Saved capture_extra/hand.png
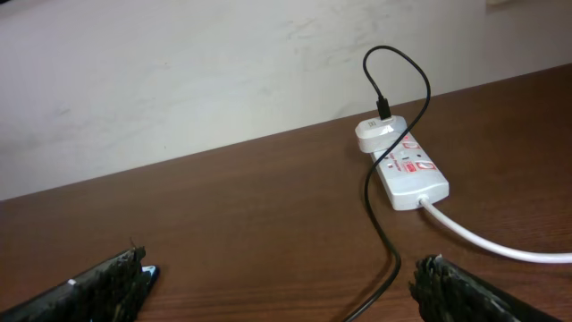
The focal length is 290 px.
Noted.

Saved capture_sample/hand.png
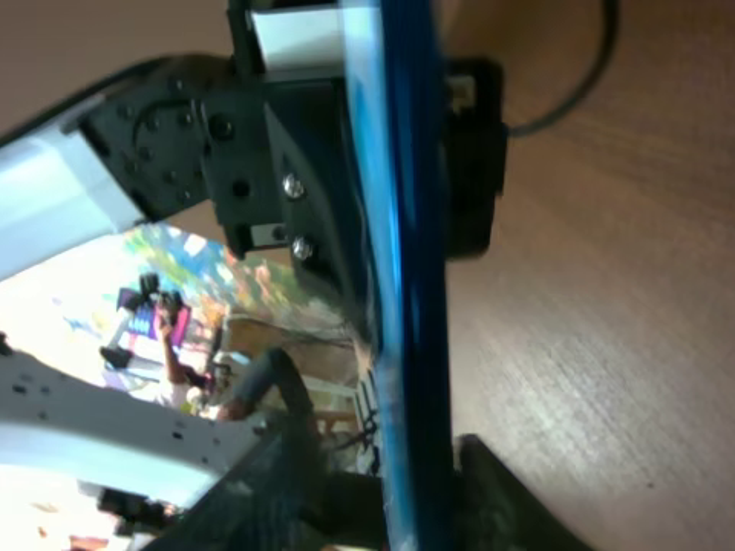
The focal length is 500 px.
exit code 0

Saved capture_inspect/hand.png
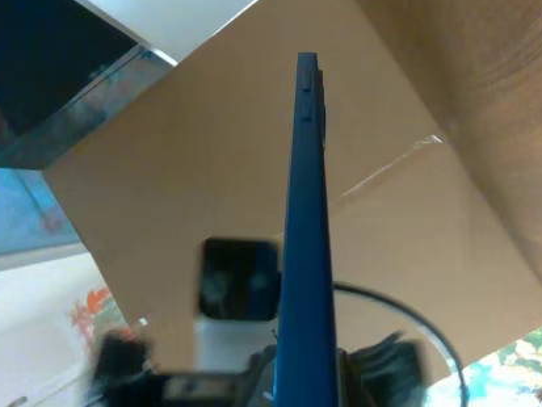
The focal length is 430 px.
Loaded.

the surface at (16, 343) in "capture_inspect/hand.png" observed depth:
290.2 centimeters
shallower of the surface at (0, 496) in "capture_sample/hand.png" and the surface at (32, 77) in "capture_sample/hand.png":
the surface at (32, 77) in "capture_sample/hand.png"
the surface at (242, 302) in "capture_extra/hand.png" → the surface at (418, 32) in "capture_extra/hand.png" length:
52.5 centimeters
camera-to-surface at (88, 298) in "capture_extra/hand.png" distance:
6.9 centimeters
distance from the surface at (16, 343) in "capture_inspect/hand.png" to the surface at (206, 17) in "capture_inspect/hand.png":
286.1 centimeters
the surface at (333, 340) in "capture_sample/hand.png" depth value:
255.1 centimeters
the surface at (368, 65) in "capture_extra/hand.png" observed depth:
55.8 centimeters
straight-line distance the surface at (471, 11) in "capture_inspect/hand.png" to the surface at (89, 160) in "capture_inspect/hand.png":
84.0 centimeters
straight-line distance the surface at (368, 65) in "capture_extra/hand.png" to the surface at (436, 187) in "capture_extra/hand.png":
31.5 centimeters
